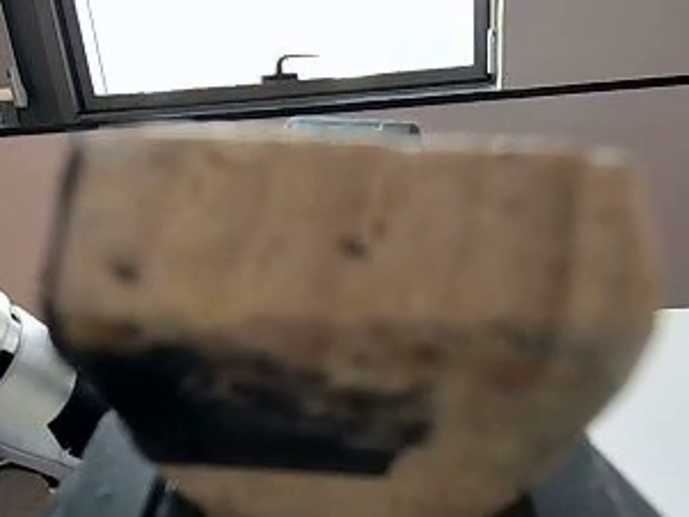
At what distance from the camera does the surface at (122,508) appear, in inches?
2.6 in
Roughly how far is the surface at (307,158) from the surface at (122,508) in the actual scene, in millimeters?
42 mm
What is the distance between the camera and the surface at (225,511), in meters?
0.066 m
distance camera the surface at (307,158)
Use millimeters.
46 mm
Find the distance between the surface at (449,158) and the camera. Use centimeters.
4.7 cm
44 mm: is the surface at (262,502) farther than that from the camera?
Yes
